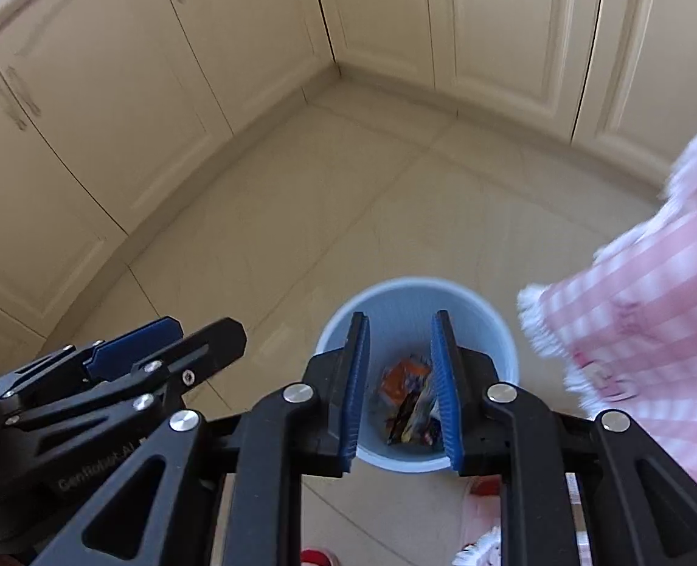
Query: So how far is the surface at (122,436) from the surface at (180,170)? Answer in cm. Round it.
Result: A straight line from the surface at (122,436) to the surface at (180,170) would be 102 centimetres long.
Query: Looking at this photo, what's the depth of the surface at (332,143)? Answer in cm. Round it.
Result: The z-distance from the camera to the surface at (332,143) is 103 centimetres.
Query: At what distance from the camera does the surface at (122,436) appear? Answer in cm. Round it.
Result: The surface at (122,436) sits 8 centimetres from the camera.
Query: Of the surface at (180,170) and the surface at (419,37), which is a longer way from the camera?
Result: Comparing the surface at (180,170) with the surface at (419,37), the object at greater depth is the surface at (180,170).
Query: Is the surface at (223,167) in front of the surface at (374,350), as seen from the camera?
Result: no
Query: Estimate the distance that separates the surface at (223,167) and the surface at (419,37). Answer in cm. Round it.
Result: Measured point to point, the surface at (223,167) and the surface at (419,37) are 68 centimetres apart.
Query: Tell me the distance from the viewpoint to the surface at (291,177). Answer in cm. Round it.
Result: From the viewpoint of this photo, the surface at (291,177) is 100 centimetres away.
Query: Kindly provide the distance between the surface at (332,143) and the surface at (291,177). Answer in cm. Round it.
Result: Going straight from the surface at (332,143) to the surface at (291,177) covers 16 centimetres.
